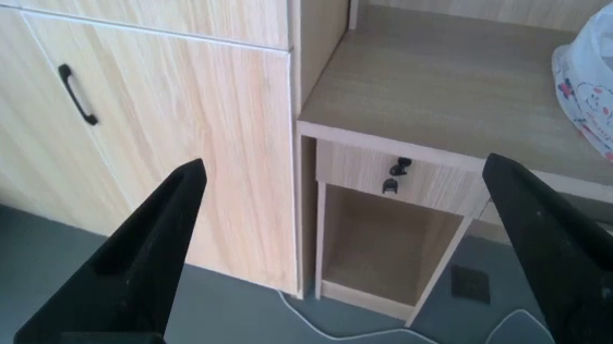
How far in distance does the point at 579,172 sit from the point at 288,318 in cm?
79.1

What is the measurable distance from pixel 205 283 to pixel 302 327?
320 mm

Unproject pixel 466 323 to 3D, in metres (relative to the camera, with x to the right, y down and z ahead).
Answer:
(0.451, 0.431, 0.985)

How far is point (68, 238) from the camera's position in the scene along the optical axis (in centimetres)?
117.7

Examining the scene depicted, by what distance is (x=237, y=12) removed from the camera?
0.445 meters

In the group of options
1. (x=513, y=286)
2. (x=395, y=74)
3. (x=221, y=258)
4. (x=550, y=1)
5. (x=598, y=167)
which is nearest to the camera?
(x=598, y=167)

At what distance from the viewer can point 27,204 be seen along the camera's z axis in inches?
43.74

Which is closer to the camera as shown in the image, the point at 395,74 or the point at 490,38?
the point at 395,74

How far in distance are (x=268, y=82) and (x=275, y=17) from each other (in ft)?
0.300

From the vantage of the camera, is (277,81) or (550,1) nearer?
(277,81)

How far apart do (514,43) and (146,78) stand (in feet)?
2.202

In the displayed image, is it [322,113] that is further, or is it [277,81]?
[322,113]

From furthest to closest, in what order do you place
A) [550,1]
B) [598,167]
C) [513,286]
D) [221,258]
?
[513,286], [221,258], [550,1], [598,167]

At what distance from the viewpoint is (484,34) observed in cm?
71.3

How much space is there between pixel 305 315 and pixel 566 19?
92.7cm

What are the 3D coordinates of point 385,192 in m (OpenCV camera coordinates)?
(0.130, 0.035, 0.588)

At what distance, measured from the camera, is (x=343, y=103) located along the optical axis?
0.564 meters

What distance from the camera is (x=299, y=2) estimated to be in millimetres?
429

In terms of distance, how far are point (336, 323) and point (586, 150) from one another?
0.740m

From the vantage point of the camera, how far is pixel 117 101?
0.623 meters

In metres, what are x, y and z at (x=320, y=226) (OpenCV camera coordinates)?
(0.028, 0.119, 0.751)

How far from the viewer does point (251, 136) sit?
1.929ft

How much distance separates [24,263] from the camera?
1119 mm
